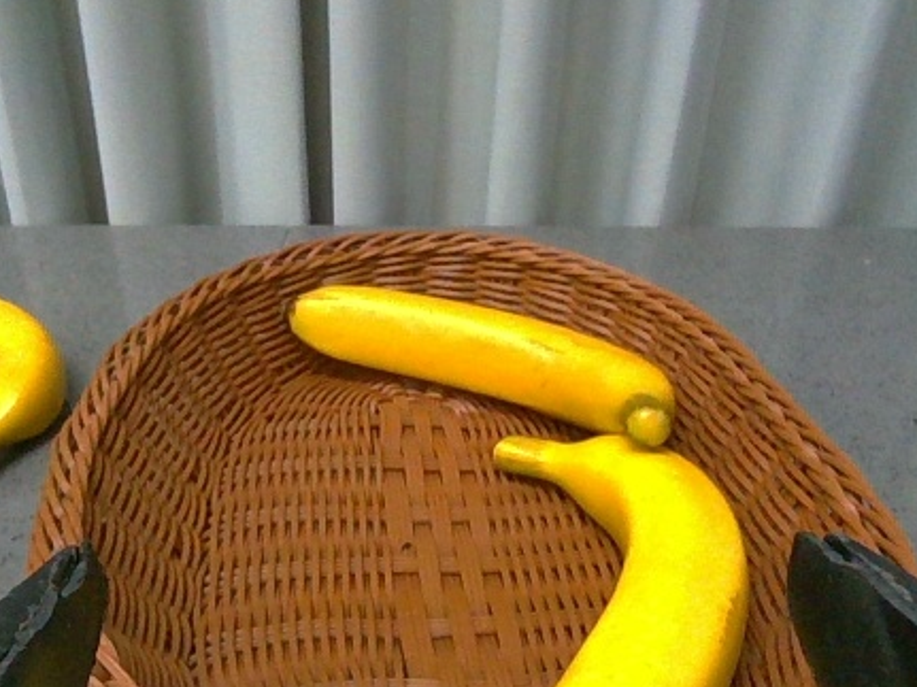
Operator: Is the breadth of the straighter banana at <479, 354> smaller than 7 cm?
Robot: Yes
Operator: How long would a straight line from the curved banana at <641, 658> to the straighter banana at <479, 354> be?
Robot: 17.4 cm
Operator: Work out how long the straighter banana at <479, 354> is.
Robot: 17.6 cm
Operator: Given the straighter banana at <479, 354> and the curved banana at <641, 658>, return the one closer to the camera.
Robot: The curved banana
